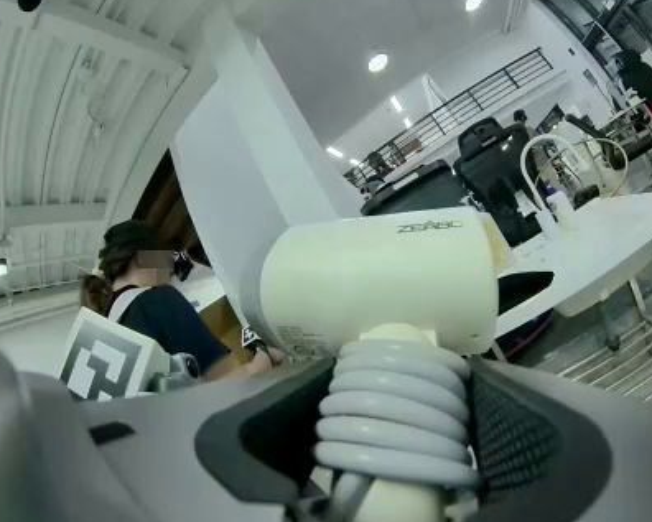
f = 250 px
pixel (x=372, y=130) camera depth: 626 cm.
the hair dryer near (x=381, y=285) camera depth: 10 cm.
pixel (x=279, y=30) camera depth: 386 cm.
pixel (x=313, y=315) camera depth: 11 cm.
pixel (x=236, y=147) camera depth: 154 cm.
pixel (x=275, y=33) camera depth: 392 cm.
